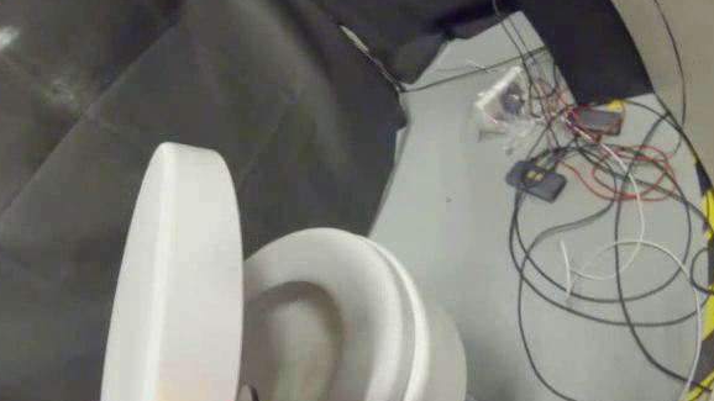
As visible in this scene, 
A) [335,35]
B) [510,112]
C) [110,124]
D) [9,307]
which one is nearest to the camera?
[9,307]

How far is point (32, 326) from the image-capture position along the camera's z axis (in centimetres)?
46.3

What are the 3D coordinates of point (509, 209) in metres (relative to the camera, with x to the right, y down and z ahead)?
(0.270, 0.007, 0.679)

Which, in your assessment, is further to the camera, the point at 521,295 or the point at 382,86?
the point at 382,86

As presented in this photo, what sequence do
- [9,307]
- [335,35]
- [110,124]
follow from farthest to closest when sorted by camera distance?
[335,35]
[110,124]
[9,307]

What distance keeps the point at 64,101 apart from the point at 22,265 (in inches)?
13.38

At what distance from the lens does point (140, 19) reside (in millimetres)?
673

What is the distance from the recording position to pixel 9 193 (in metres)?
0.472

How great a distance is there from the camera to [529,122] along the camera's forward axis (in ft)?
2.482

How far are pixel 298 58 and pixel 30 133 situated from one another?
0.647m

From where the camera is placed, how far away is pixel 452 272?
67.8cm

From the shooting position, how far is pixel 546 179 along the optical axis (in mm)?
643

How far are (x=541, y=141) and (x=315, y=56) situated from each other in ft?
1.954

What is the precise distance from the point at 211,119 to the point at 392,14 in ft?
2.072

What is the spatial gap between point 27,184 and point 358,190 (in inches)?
28.90

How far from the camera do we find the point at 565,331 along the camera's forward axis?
46.5 cm

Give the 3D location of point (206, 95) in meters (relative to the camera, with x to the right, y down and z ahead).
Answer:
(-0.289, -0.256, 0.764)

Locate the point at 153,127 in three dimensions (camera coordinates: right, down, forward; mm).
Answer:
(-363, -169, 675)

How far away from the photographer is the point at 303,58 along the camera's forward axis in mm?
959

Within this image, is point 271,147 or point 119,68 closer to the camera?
point 119,68

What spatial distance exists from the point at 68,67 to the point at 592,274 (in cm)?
92.0

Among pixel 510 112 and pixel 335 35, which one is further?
pixel 335 35

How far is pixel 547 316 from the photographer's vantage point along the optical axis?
0.499m
